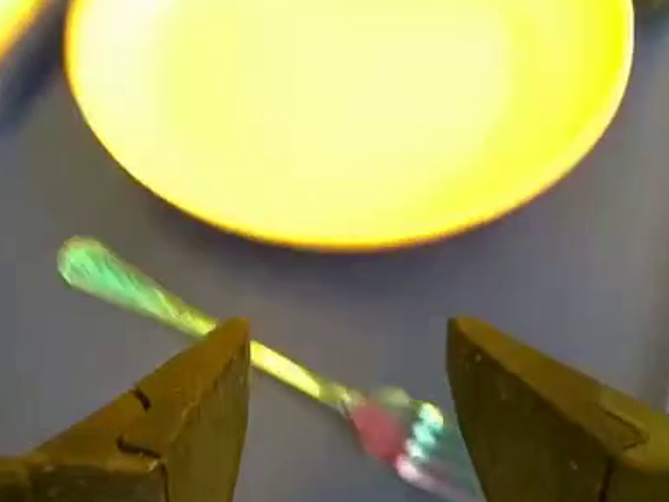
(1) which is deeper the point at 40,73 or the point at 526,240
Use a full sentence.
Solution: Of the point at 40,73 and the point at 526,240, the more remote from the camera is the point at 40,73.
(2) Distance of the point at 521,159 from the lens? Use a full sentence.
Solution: Measured from the camera, the point at 521,159 is 219 mm away.
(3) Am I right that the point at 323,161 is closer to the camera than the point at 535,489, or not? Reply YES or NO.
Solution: NO
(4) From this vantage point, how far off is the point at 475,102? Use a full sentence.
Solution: Seen from the camera, the point at 475,102 lies at a depth of 255 mm.
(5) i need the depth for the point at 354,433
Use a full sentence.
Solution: The point at 354,433 sits 203 mm from the camera.
